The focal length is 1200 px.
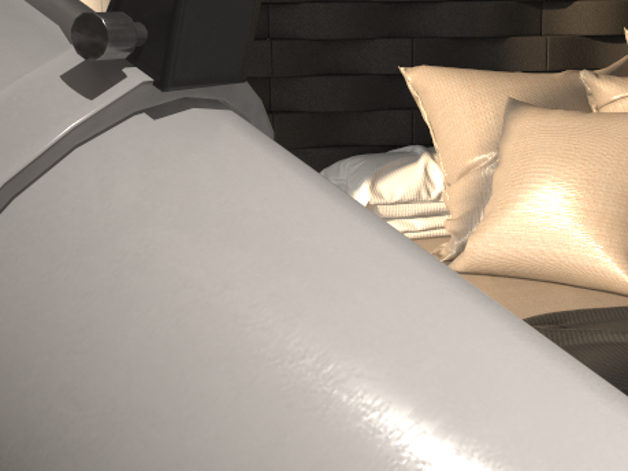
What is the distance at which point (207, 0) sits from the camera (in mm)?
199

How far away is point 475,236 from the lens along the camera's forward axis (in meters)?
2.57

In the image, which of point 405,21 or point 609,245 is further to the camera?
point 405,21

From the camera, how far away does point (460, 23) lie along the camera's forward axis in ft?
11.2

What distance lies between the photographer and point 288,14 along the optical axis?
334 centimetres

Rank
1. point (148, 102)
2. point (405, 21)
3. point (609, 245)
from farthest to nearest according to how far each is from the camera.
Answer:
1. point (405, 21)
2. point (609, 245)
3. point (148, 102)

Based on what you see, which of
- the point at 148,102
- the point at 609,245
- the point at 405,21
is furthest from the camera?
the point at 405,21

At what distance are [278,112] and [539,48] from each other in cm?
78

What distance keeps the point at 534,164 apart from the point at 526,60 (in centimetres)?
100

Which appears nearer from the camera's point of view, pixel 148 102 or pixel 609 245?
pixel 148 102

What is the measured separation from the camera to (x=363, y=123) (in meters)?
3.43

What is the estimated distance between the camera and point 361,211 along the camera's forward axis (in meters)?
0.20

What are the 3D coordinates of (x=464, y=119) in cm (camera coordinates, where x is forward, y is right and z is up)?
(287, 36, 28)

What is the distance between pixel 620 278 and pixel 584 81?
650mm

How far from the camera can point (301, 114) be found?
337cm

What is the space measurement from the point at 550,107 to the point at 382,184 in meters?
0.46

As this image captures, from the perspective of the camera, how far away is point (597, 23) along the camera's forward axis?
3.48m

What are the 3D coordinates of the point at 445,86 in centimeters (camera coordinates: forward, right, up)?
(293, 32, 36)

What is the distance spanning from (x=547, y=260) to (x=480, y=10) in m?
1.16

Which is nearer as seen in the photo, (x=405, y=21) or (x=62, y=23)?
(x=62, y=23)

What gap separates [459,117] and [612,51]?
0.88 metres

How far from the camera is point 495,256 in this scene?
2542 millimetres

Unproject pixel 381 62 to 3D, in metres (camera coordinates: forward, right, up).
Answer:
(3.39, 0.19, 0.48)
